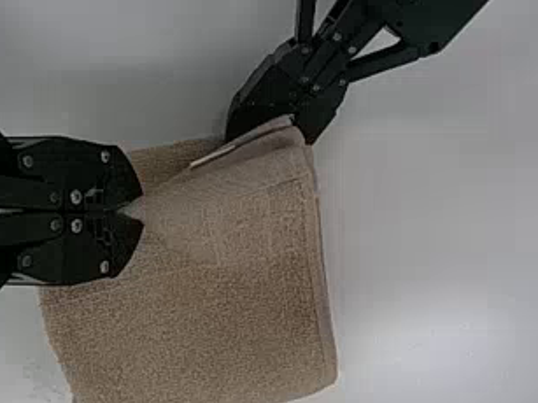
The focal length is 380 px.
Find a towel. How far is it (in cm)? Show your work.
Location: (193, 340)
Edges: (44, 315), (321, 252)
Size in pixels = sqrt((321 - 44)^2 + (315 - 252)^2) = 284 px
Actual size: about 16.4 cm
Distance = focal length * actual size / size in pixels = 380 * 16.4 / 284 = 21.9 cm
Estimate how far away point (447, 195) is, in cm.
31.2
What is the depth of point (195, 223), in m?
0.215
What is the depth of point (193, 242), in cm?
22.0
